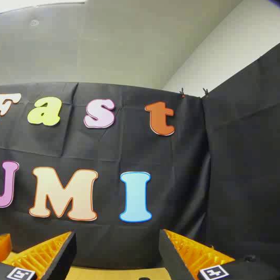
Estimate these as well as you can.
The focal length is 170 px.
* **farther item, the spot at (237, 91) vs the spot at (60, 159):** The spot at (237, 91)
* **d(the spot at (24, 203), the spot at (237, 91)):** 147.4 centimetres
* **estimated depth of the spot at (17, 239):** 53.6 centimetres
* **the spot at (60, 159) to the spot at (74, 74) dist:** 204.0 centimetres
